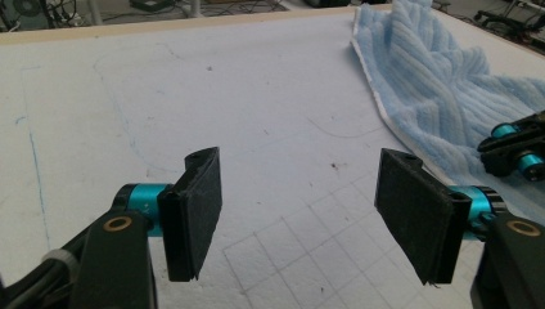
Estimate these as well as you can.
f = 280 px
1. Do you have the towel in sight?
yes
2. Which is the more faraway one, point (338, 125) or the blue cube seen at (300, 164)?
blue cube not visible
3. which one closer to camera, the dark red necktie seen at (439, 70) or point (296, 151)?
not visible
